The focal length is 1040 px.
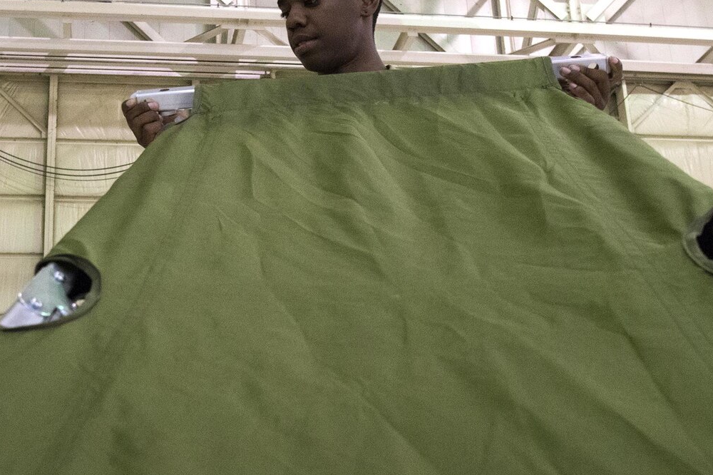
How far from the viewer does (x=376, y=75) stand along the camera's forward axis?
1.38 metres

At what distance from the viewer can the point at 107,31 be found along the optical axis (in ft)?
25.8

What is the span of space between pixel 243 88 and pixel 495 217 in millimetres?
423

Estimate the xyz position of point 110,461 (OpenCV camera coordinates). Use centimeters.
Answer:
(-20, 19, 87)

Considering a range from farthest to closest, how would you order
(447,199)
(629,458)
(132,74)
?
(132,74)
(447,199)
(629,458)

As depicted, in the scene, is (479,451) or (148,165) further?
(148,165)

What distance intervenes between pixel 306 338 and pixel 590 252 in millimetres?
300

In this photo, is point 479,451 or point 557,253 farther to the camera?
point 557,253

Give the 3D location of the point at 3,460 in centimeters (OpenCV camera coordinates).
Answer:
(-29, 18, 86)

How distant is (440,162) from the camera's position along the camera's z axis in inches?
49.3

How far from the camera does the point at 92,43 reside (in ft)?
23.1

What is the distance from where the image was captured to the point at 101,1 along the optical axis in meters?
7.10

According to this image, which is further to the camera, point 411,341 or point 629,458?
point 411,341

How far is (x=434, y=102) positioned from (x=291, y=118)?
18cm

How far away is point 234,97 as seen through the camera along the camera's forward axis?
138 cm

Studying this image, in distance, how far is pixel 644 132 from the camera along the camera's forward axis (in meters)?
7.71

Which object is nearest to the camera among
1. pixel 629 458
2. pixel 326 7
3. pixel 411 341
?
pixel 629 458

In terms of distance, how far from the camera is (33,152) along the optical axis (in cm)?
738

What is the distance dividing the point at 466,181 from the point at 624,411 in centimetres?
41

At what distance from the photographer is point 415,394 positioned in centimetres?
91

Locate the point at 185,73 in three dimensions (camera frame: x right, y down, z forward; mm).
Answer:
(-1156, -1105, 7337)

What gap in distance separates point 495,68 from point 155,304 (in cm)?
57

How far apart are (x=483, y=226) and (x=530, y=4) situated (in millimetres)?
6623
